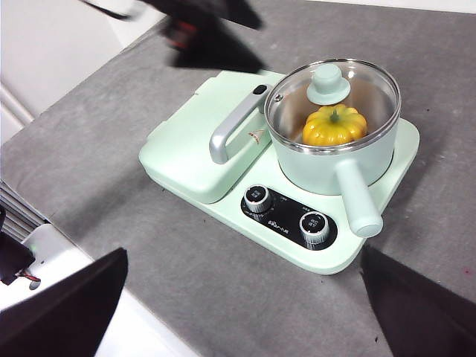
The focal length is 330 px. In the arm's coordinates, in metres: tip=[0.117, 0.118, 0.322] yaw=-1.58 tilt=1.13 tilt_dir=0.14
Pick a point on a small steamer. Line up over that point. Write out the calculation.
Small steamer: pixel (327, 175)
Where the gripper would land: below the image
Offset right in the image: about 0.041 m
Offset up in the image: about 0.206 m
Image right, in the arm's axes = (cos(yaw), sin(yaw)) = (cos(-1.58), sin(-1.58)) = (-0.009, -1.000)
Image up, in the arm's axes = (-sin(yaw), cos(yaw)) = (1.000, -0.009)
Move = offset right * image right + offset up * image up = 0.041 * (-0.009, -1.000) + 0.206 * (1.000, -0.009) = (0.206, -0.043) m
Target = tip + move = (0.117, 0.118) + (0.206, -0.043) = (0.323, 0.075) m
Length of the move = sqrt(0.206^2 + (-0.043)^2) = 0.210 m
Lined up already (within 0.02 m)? 0.210 >= 0.02, so no
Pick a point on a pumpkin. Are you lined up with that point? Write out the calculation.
Pumpkin: pixel (335, 126)
Where the gripper would land: below the image
Offset right in the image: about 0.063 m
Offset up in the image: about 0.272 m
Image right, in the arm's axes = (cos(yaw), sin(yaw)) = (cos(-1.58), sin(-1.58)) = (-0.009, -1.000)
Image up, in the arm's axes = (-sin(yaw), cos(yaw)) = (1.000, -0.009)
Move = offset right * image right + offset up * image up = 0.063 * (-0.009, -1.000) + 0.272 * (1.000, -0.009) = (0.271, -0.065) m
Target = tip + move = (0.117, 0.118) + (0.271, -0.065) = (0.388, 0.053) m
Length of the move = sqrt(0.271^2 + (-0.065)^2) = 0.279 m
Lined up (within 0.02 m)? 0.279 >= 0.02, so no
